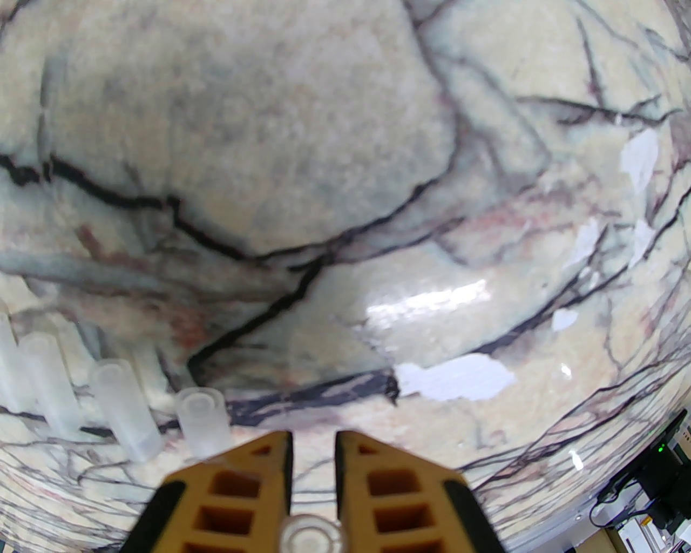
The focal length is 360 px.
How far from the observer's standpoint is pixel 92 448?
0.367 ft

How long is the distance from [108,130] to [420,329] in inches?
3.95

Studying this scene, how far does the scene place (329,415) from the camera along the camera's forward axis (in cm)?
11.1

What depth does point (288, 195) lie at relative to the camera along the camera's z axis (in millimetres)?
83

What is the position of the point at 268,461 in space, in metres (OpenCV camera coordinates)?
(-0.010, 0.043, 0.070)

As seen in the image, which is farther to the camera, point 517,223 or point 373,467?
point 517,223

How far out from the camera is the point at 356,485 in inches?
2.43

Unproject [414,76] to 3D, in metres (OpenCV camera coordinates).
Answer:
(0.024, -0.045, 0.074)

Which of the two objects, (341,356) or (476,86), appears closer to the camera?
(476,86)

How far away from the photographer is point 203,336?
0.312ft

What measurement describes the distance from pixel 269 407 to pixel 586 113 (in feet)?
0.460

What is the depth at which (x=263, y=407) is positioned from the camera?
10.7cm

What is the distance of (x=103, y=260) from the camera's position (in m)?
0.084

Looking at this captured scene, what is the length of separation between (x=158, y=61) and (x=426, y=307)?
0.095 metres

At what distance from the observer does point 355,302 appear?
0.313 feet

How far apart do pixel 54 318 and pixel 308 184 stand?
87 millimetres
